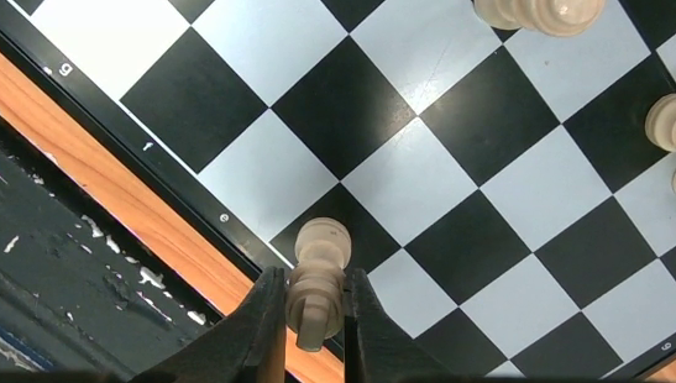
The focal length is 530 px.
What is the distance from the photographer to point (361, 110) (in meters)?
0.160

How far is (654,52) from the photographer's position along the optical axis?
0.512ft

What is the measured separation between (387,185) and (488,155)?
0.108ft

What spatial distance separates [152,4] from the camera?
14.9 cm

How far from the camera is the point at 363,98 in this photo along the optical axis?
0.159 m

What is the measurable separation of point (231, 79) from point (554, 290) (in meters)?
0.129

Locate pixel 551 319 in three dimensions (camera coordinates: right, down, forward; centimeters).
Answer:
(7.7, 4.6, 18.9)

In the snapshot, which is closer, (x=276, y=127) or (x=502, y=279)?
(x=276, y=127)

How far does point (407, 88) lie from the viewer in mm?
158

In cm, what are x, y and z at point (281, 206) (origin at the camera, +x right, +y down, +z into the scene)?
(-1.8, 0.5, 17.1)

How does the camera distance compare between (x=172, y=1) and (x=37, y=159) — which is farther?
(x=37, y=159)

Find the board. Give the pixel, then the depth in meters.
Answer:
(303, 5), 0.150 meters

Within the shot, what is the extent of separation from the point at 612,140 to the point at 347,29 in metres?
0.089

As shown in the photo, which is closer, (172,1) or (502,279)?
(172,1)

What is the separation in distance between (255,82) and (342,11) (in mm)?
32

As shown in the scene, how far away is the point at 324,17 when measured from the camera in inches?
5.94

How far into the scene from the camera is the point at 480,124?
162mm

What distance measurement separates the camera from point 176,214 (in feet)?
0.618
